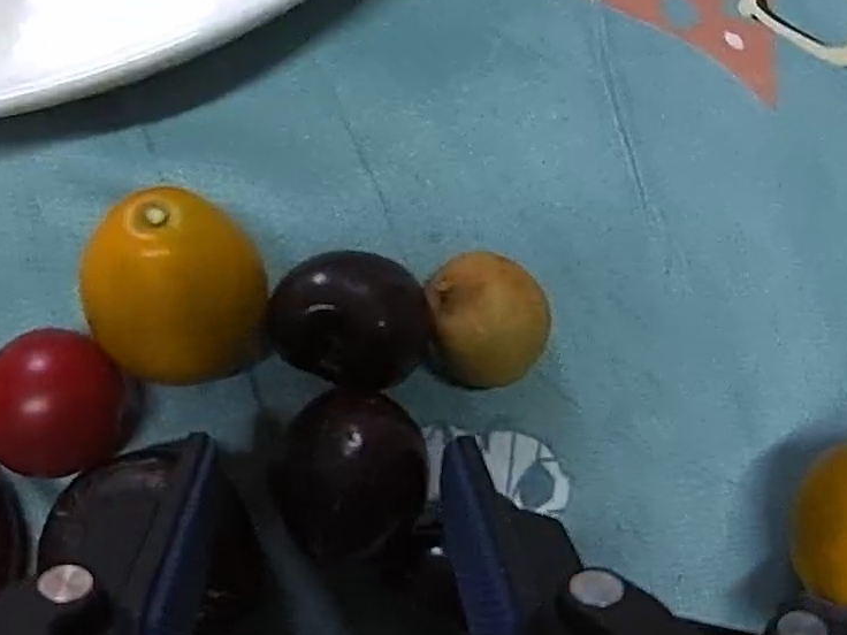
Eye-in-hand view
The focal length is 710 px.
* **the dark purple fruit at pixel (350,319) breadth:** 3.2 centimetres
